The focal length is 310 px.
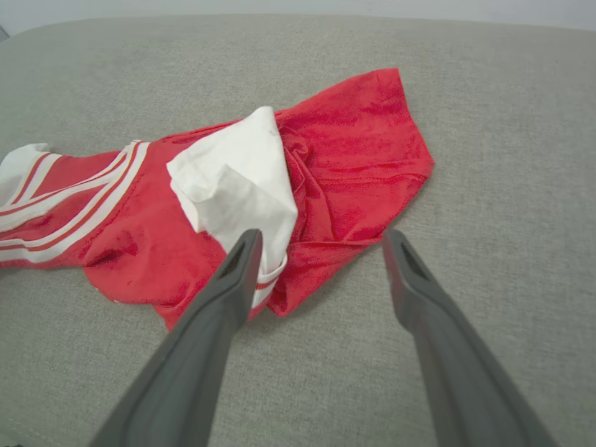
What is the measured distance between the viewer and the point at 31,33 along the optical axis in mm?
496

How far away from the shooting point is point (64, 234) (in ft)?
0.715

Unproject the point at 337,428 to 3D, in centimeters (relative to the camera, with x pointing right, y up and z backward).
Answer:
(2.1, -11.2, -16.3)

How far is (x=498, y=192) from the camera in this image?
202mm

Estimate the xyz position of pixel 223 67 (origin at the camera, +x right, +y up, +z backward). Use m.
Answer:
(-0.080, 0.166, -0.324)

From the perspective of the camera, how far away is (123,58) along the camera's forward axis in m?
0.372

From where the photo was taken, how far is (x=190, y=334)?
0.070 m

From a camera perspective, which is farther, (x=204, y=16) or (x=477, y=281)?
(x=204, y=16)

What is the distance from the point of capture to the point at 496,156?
21.6 cm

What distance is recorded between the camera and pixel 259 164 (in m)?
0.188

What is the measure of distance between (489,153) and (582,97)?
0.390 ft

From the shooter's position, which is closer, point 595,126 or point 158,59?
point 595,126

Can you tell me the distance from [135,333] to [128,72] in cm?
29.3

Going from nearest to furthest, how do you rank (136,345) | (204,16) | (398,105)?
(136,345)
(398,105)
(204,16)

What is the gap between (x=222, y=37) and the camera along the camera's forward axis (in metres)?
0.365

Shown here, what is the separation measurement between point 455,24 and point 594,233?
0.277 meters

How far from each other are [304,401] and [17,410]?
0.191 meters
